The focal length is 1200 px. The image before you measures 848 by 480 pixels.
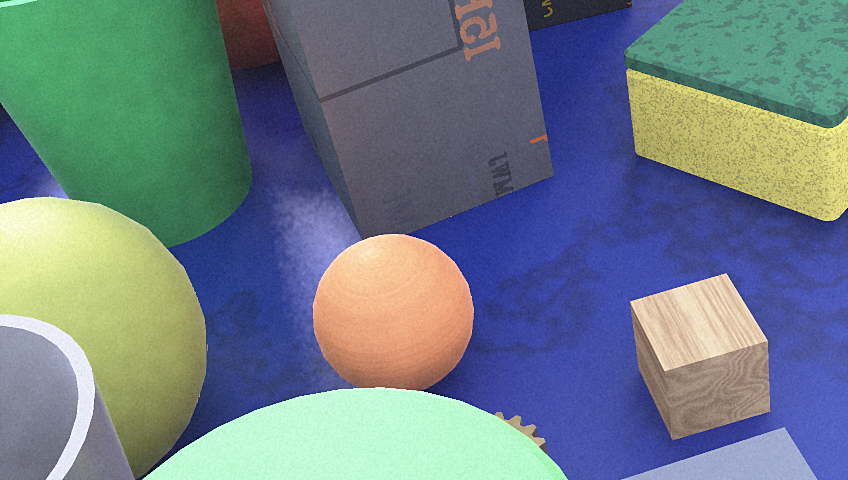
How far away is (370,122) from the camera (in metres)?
0.35

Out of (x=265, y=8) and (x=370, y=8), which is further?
(x=265, y=8)

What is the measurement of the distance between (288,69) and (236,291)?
0.253ft

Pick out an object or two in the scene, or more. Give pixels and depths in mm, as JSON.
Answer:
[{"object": "cube", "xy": [701, 356], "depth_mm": 281}]

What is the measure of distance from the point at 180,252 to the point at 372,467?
24.9cm

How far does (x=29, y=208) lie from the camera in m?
0.30

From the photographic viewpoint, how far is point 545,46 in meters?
0.44

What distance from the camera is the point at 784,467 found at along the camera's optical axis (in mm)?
239

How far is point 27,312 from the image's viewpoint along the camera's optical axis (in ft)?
0.90

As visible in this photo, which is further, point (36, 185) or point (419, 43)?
point (36, 185)

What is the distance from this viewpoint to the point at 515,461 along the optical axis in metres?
0.15

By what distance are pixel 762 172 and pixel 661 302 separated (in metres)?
0.07

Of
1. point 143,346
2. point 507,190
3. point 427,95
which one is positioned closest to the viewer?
point 143,346

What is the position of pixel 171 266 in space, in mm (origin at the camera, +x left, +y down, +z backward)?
(64, 7, -305)

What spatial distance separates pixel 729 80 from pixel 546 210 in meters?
0.07

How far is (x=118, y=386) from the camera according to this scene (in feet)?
0.92

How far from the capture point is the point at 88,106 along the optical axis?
0.35 meters

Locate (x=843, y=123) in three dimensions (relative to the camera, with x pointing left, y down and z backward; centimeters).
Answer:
(-11.3, -3.1, -32.3)
